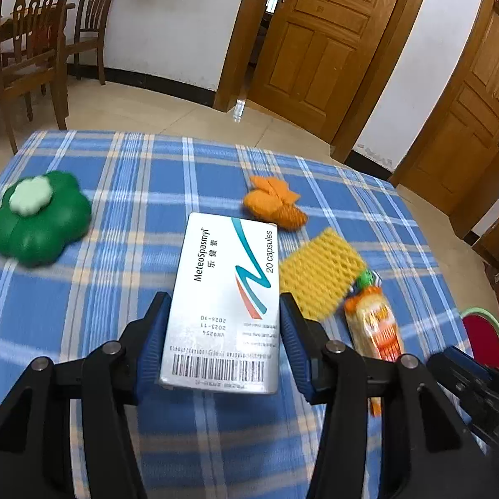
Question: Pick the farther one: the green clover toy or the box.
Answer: The green clover toy.

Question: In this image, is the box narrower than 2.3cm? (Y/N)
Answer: N.

